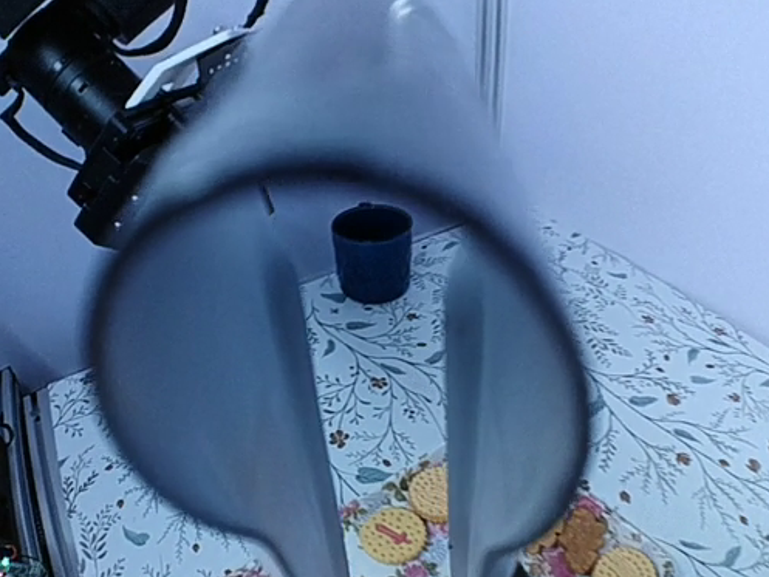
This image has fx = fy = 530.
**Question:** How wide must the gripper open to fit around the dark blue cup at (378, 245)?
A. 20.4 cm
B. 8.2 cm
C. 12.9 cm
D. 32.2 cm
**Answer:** B

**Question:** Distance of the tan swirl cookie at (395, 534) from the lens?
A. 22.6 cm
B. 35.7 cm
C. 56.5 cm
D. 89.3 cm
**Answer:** B

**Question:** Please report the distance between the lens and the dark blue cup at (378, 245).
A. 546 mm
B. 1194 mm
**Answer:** A

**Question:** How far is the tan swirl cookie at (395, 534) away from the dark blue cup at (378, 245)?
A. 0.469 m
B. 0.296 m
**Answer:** B

